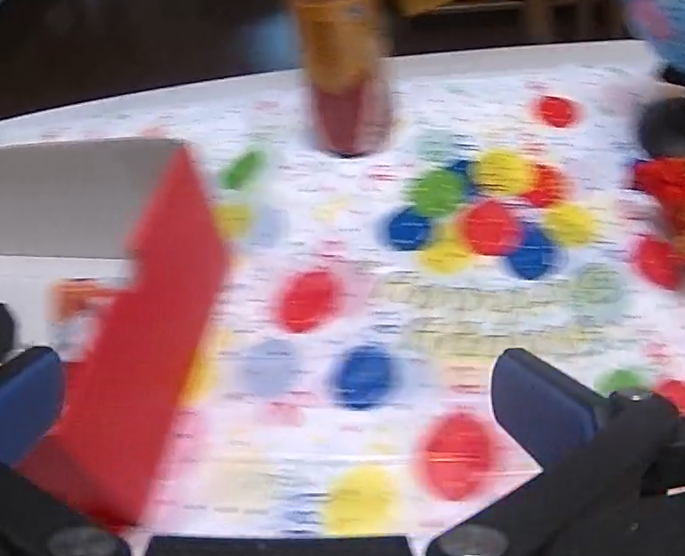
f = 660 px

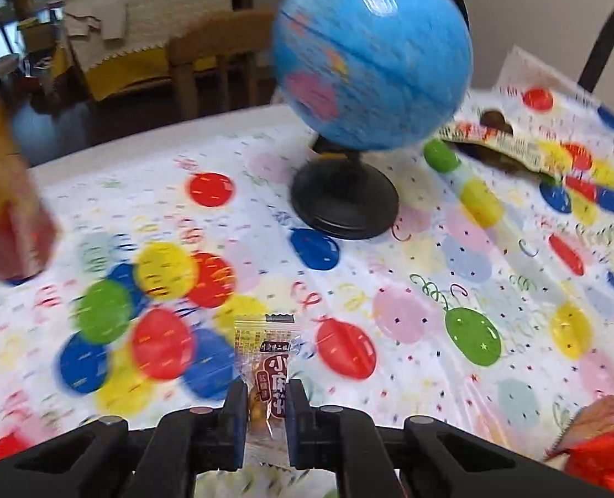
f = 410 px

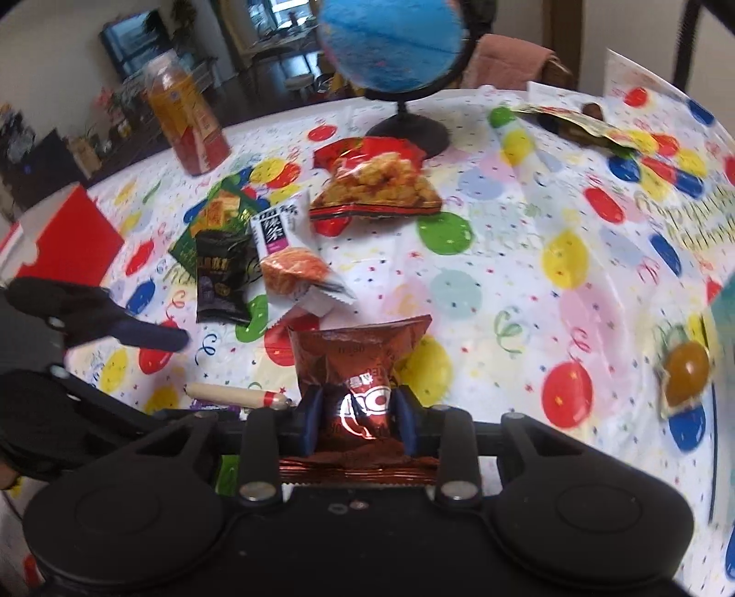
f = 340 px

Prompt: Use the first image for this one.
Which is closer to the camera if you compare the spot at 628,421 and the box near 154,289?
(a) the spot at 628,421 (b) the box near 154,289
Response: a

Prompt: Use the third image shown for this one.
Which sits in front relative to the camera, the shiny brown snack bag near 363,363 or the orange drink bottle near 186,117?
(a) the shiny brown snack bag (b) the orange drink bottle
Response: a

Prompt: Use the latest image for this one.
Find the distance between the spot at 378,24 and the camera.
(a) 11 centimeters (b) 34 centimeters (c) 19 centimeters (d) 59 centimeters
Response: c

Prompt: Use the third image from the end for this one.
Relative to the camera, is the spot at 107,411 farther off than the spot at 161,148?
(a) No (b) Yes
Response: a

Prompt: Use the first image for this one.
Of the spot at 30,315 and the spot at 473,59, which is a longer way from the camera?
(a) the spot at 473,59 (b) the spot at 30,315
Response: a

